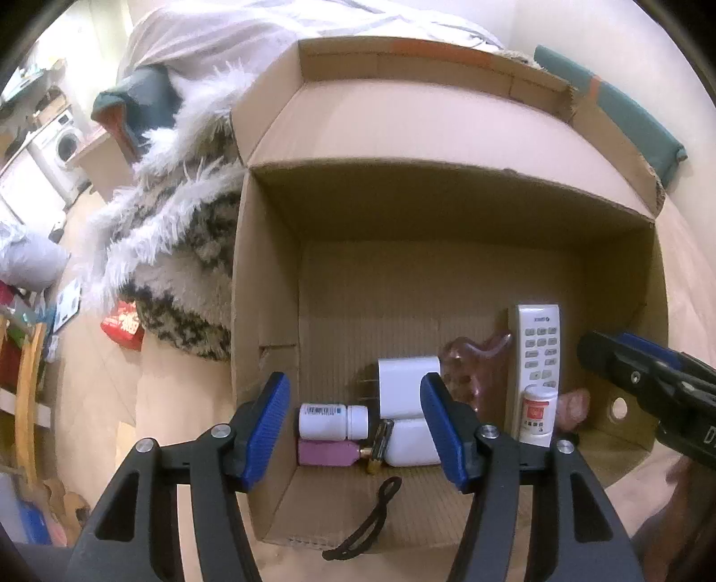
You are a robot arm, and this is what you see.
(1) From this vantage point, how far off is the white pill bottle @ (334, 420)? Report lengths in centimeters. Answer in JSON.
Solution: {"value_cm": 17.0}
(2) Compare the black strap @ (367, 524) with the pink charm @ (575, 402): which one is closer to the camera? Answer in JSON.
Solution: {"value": "black strap"}
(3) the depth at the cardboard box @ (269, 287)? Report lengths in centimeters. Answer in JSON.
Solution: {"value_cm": 13.9}
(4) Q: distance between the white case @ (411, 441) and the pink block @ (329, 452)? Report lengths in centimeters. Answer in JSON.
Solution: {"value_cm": 5.8}
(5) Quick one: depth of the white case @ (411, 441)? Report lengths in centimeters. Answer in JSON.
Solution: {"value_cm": 17.1}
